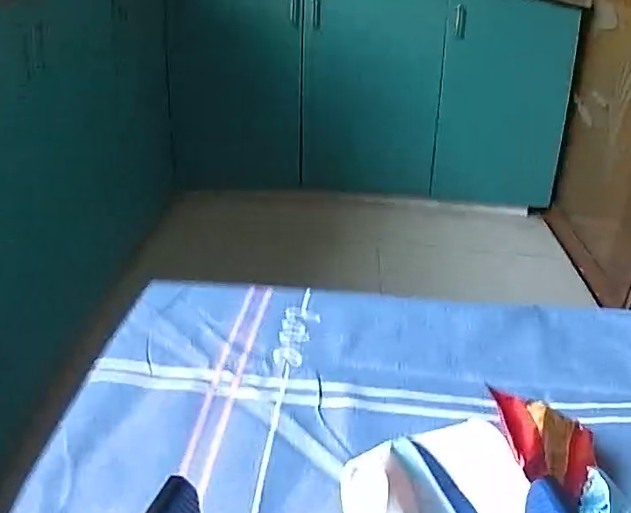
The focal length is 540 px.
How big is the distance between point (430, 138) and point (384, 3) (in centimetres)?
46.1

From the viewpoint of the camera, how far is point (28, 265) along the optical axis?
915mm

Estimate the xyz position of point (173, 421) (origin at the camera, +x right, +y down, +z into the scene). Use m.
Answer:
(-0.088, 0.098, 0.311)

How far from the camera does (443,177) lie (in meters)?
1.74

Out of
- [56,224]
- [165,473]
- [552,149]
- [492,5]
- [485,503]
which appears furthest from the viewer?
[552,149]

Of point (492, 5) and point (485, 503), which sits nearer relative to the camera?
point (485, 503)

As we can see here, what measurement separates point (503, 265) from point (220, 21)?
112.2cm

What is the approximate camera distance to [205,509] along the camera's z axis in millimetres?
255

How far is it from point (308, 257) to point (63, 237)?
684mm

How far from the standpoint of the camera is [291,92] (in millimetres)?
1637

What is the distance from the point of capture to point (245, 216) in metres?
1.72

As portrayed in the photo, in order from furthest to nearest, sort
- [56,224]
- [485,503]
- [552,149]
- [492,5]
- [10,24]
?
[552,149] → [492,5] → [56,224] → [10,24] → [485,503]

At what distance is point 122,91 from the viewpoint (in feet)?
4.25

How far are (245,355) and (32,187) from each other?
2.517 ft

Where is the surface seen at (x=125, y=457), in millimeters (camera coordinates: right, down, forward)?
(-113, 112, 284)

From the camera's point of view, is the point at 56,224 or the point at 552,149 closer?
the point at 56,224

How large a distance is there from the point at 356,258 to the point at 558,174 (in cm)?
80.0

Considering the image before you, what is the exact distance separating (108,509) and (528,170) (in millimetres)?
1726

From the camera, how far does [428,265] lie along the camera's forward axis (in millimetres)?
1476

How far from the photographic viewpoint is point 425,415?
0.32 metres

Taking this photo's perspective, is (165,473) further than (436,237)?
No

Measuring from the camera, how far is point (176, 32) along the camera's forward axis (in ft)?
5.09

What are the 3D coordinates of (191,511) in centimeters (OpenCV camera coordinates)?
(-2.6, 5.1, 9.9)
